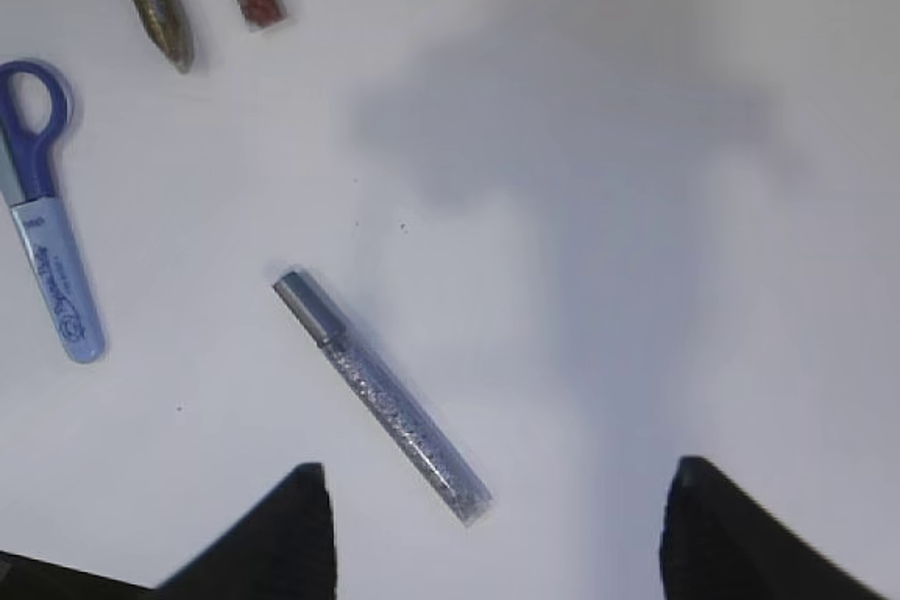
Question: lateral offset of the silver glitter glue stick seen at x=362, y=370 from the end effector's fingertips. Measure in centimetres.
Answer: 5.2 centimetres to the left, more or less.

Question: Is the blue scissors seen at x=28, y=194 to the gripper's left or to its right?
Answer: Left, that's it.

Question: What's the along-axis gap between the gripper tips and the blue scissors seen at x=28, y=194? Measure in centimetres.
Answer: Estimated 20.9 centimetres.

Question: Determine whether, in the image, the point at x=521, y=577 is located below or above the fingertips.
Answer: In the image, the point at x=521, y=577 is below the fingertips.

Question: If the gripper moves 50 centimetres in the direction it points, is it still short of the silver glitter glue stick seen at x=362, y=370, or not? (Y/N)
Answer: N.

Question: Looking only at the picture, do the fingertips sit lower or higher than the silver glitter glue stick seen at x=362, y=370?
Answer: The fingertips are lower in the picture.

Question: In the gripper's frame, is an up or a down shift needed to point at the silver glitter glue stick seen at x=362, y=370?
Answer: Move down.

